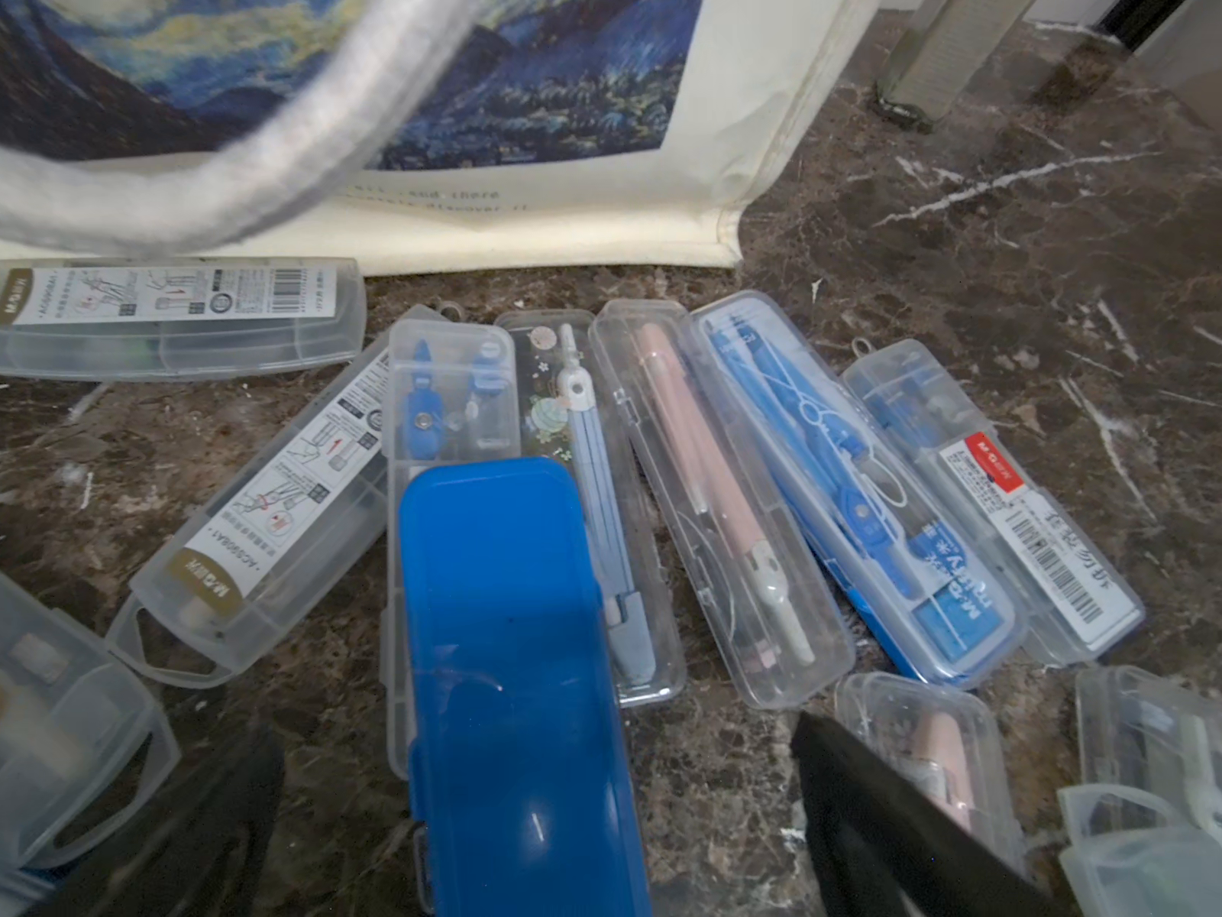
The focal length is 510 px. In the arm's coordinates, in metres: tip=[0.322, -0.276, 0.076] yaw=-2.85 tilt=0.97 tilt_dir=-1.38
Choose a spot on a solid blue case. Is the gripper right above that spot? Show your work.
Solid blue case: at (506, 675)
Going straight down, the gripper lands at: (514, 748)
Offset right in the image ≈ -0.003 m
Offset up in the image ≈ 0.015 m
Image right, in the arm's axes = (cos(yaw), sin(yaw)) = (cos(-2.85), sin(-2.85)) = (-0.958, -0.287)
Image up, in the arm's axes = (-sin(yaw), cos(yaw)) = (0.287, -0.958)
Move = offset right * image right + offset up * image up = -0.003 * (-0.958, -0.287) + 0.015 * (0.287, -0.958) = (0.007, -0.014) m
Target = tip + move = (0.322, -0.276) + (0.007, -0.014) = (0.329, -0.290) m
Distance to move = sqrt(0.007^2 + (-0.014)^2) = 0.016 m
Lined up (within 0.02 m)? 0.016 < 0.02, so yes
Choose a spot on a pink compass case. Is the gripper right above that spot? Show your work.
Pink compass case: at (721, 509)
Going straight down, the gripper lands at: (514, 748)
Offset right in the image ≈ 0.070 m
Offset up in the image ≈ 0.068 m
Image right, in the arm's axes = (cos(yaw), sin(yaw)) = (cos(-2.85), sin(-2.85)) = (-0.958, -0.287)
Image up, in the arm's axes = (-sin(yaw), cos(yaw)) = (0.287, -0.958)
Move = offset right * image right + offset up * image up = 0.070 * (-0.958, -0.287) + 0.068 * (0.287, -0.958) = (-0.048, -0.085) m
Target = tip + move = (0.322, -0.276) + (-0.048, -0.085) = (0.274, -0.361) m
Distance to move = sqrt((-0.048)^2 + (-0.085)^2) = 0.098 m
Lined up (within 0.02 m)? 0.098 >= 0.02, so no
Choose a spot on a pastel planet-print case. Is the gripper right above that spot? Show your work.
Pastel planet-print case: at (551, 412)
Going straight down, the gripper lands at: (514, 748)
Offset right in the image ≈ 0.013 m
Offset up in the image ≈ 0.102 m
Image right, in the arm's axes = (cos(yaw), sin(yaw)) = (cos(-2.85), sin(-2.85)) = (-0.958, -0.287)
Image up, in the arm's axes = (-sin(yaw), cos(yaw)) = (0.287, -0.958)
Move = offset right * image right + offset up * image up = 0.013 * (-0.958, -0.287) + 0.102 * (0.287, -0.958) = (0.017, -0.101) m
Target = tip + move = (0.322, -0.276) + (0.017, -0.101) = (0.339, -0.377) m
Distance to move = sqrt(0.017^2 + (-0.101)^2) = 0.102 m
Lined up (within 0.02 m)? 0.102 >= 0.02, so no
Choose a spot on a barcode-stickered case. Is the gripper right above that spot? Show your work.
Barcode-stickered case: at (998, 501)
Going straight down, the gripper lands at: (514, 748)
Offset right in the image ≈ 0.184 m
Offset up in the image ≈ 0.077 m
Image right, in the arm's axes = (cos(yaw), sin(yaw)) = (cos(-2.85), sin(-2.85)) = (-0.958, -0.287)
Image up, in the arm's axes = (-sin(yaw), cos(yaw)) = (0.287, -0.958)
Move = offset right * image right + offset up * image up = 0.184 * (-0.958, -0.287) + 0.077 * (0.287, -0.958) = (-0.154, -0.127) m
Target = tip + move = (0.322, -0.276) + (-0.154, -0.127) = (0.168, -0.403) m
Distance to move = sqrt((-0.154)^2 + (-0.127)^2) = 0.200 m
Lined up (within 0.02 m)? 0.200 >= 0.02, so no
